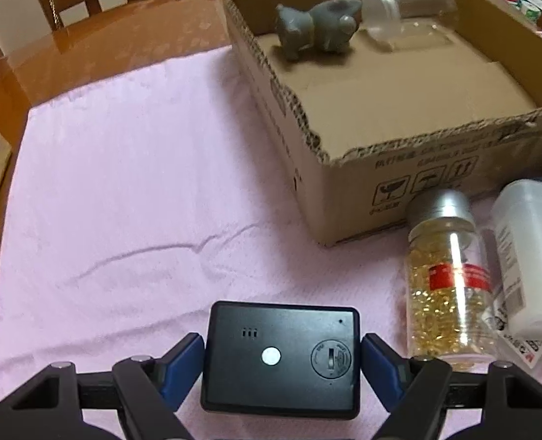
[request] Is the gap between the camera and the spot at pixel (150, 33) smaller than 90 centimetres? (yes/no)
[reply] Yes.
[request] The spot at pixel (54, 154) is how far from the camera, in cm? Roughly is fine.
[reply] From the lens, the spot at pixel (54, 154) is about 28 centimetres away.
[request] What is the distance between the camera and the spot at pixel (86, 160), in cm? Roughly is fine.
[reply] Looking through the camera, the spot at pixel (86, 160) is about 27 centimetres away.
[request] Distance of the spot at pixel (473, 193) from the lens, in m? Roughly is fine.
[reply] From the lens, the spot at pixel (473, 193) is about 0.21 metres away.
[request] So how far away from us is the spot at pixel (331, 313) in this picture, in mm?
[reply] The depth of the spot at pixel (331, 313) is 141 millimetres.
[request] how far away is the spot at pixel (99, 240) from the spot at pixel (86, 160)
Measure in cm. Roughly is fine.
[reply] Measured point to point, the spot at pixel (86, 160) and the spot at pixel (99, 240) are 8 centimetres apart.
